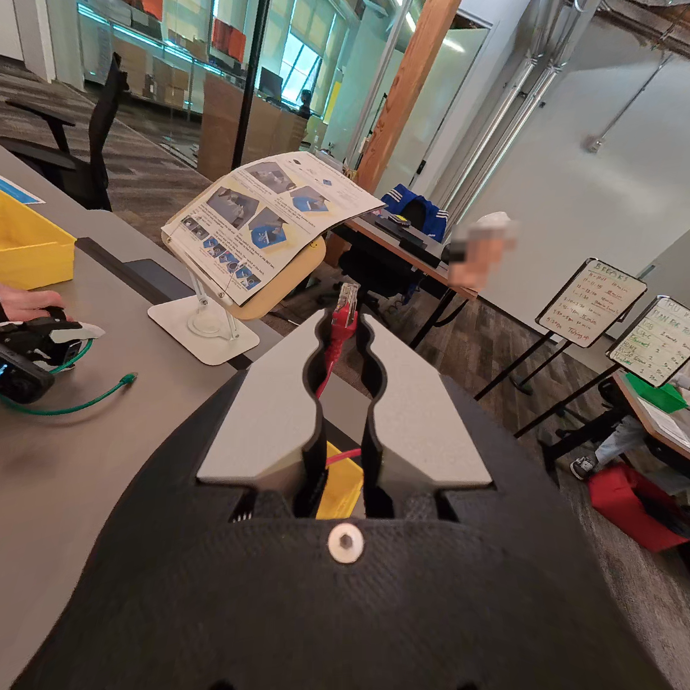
quick q: the table at <112, 467> farther from cam than the white tilted stand at <309, 265>? True or false?
Answer:
False.
What's the front-to-back distance from point <28, 543> to point <611, 60>, relative to the camera?
Answer:
2.59 m.
I need to know which of point <147, 23> and point <275, 310> is farther from the camera.
Answer:
Point <147, 23>.
